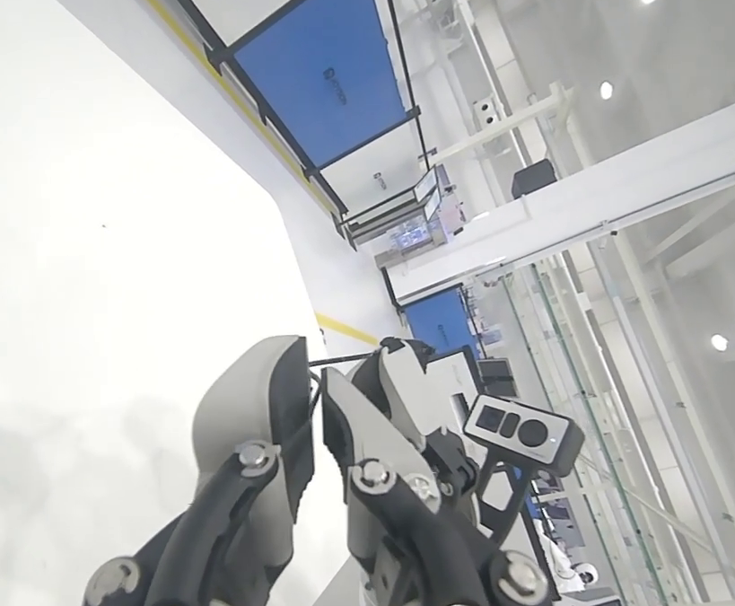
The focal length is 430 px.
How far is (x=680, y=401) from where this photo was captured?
4146 millimetres

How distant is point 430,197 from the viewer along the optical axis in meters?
3.772

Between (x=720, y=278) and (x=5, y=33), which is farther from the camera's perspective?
(x=720, y=278)

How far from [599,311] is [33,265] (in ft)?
17.191

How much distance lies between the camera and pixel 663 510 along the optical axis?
4294 mm

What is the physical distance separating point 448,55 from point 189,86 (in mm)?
3993

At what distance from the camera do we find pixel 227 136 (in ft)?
6.099

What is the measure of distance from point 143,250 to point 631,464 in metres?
5.436

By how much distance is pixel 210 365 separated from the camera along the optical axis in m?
0.369

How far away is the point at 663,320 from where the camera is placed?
4212 mm

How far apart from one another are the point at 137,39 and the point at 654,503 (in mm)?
5634

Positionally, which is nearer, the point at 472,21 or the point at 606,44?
the point at 606,44

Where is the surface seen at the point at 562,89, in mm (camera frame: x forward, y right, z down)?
(4529, 1837, -2017)

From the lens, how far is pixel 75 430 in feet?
0.702

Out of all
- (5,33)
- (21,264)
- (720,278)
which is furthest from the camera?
(720,278)

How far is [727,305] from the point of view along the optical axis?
3482mm

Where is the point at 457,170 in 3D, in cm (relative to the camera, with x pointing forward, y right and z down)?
(491.5, 95.5, -141.9)
